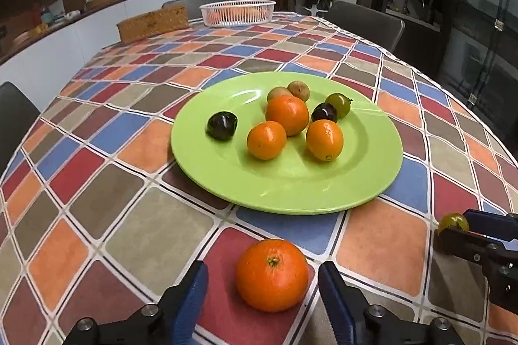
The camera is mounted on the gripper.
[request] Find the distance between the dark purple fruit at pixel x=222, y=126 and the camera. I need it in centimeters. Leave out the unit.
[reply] 19.4
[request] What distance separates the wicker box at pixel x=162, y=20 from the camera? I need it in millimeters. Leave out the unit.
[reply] 564
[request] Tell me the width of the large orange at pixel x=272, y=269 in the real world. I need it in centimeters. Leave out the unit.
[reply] 3.8
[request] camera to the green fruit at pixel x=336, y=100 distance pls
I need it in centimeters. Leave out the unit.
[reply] 21.7
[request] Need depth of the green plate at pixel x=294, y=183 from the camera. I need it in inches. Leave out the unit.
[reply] 6.7
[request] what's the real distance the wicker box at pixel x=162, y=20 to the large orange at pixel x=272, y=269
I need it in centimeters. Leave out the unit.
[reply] 87.5
